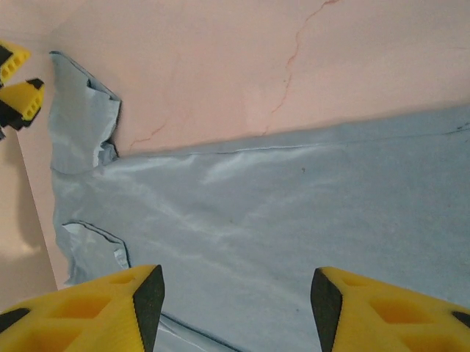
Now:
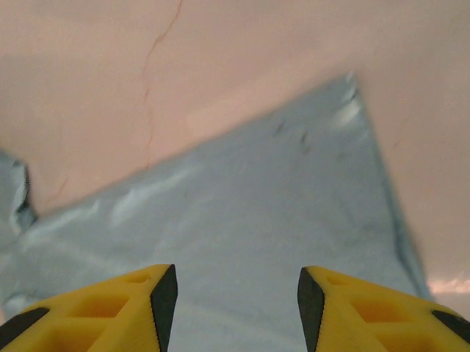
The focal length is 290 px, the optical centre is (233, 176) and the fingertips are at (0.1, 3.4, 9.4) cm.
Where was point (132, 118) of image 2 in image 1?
[265, 80]
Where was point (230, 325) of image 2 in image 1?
[304, 310]
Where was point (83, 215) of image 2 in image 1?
[172, 164]
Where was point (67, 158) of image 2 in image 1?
[172, 106]
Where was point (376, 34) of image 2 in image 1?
out of view
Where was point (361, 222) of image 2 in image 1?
out of view
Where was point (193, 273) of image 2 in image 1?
[281, 250]
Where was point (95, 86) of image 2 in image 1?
[232, 38]
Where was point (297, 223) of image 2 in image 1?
[432, 231]
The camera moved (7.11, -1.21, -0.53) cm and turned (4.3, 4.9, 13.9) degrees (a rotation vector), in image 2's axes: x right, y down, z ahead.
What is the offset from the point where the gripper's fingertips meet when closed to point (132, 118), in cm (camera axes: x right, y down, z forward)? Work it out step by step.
Same point in image 1: (265, 80)
Lens distortion: small
Without the rotation = (265, 80) rotated by (-4.3, -4.9, -13.9) degrees = (219, 102)
Shift in x = 219 - 132 = 87 px
Pixels from centre = 219 - 233 = -14 px
Depth = (focal length × move right - pixels from centre × move ahead) / shift = (290 × 7.11 - (-14) × (-0.53)) / 87 = (2061.9 - 7.42) / 87 = 2054.48 / 87 = 23.6 cm
Right of the camera = (x - centre x) × depth / focal length = (132 - 233) × 23.6 / 290 = -8.2 cm
Down from the camera = (y - centre y) × depth / focal length = (118 - 176) × 23.6 / 290 = -4.7 cm
From the fingertips = (right, down, depth) - fingertips = (-8.2, -4.7, 23.6) - (0.1, 3.4, 9.4) = (-8.3, -8.1, 14.2) cm
Between the fingers? no
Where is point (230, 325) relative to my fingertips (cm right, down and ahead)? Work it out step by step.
Same point in image 1: (304, 310)
Lens distortion: small
Without the rotation = (304, 310) rotated by (-4.3, -4.9, -13.9) degrees = (313, 315)
Shift in x = 313 - 230 = 83 px
Pixels from centre = 313 - 233 = 80 px
Depth = (focal length × move right - pixels from centre × move ahead) / shift = (290 × 7.11 - 80 × (-0.53)) / 83 = (2061.9 - (-42.4)) / 83 = 2104.3 / 83 = 25.4 cm
Right of the camera ≈ -0.2 cm
Down from the camera ≈ 13.3 cm
From the fingertips = (right, down, depth) - fingertips = (-0.2, 13.3, 25.4) - (0.1, 3.4, 9.4) = (-0.3, 9.9, 16.0) cm
Between the fingers? no
